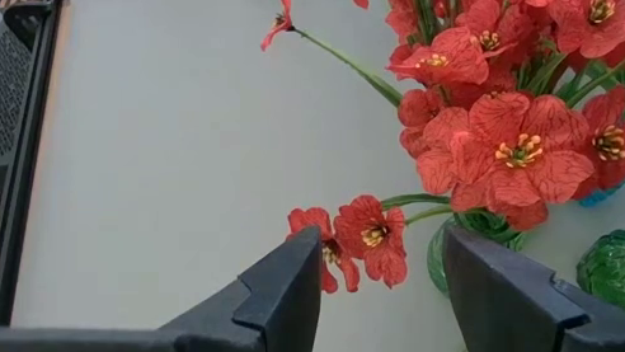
In the camera's view, would moving the gripper a little to the left bring it sideways nearer to the green vase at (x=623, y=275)?
a) yes
b) no
Answer: b)
Which vertical line of a 3x3 composition grid lies farther from the green vase: left or right?
a) right
b) left
Answer: b)
